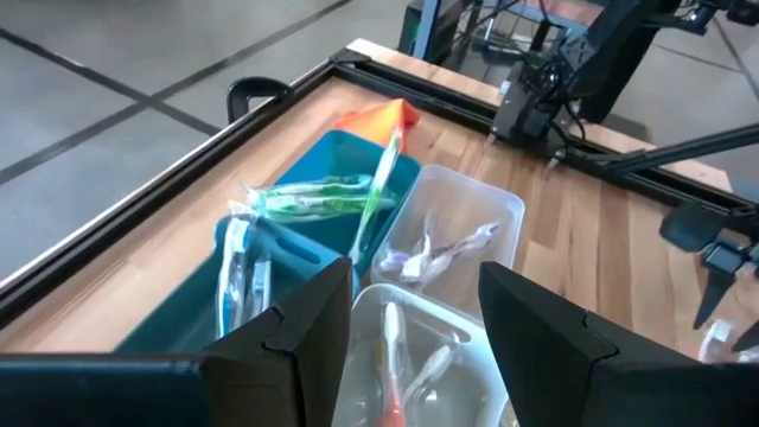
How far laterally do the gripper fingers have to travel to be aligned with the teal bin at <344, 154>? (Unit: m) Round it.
left: 0.06
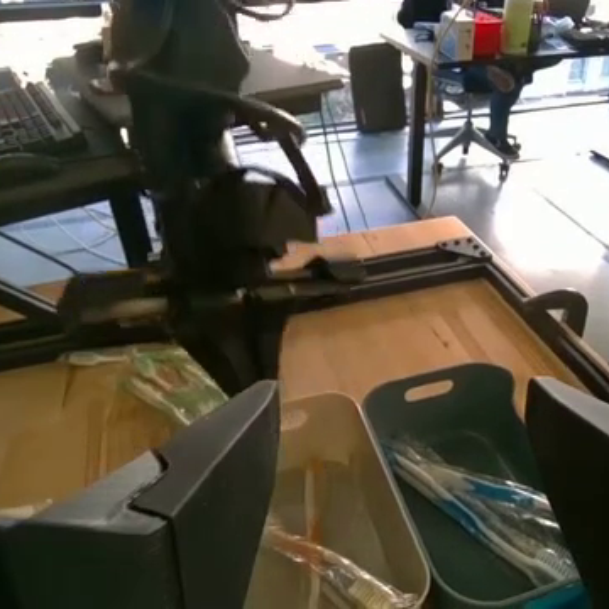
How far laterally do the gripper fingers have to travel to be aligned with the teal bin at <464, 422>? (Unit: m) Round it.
right: 0.09
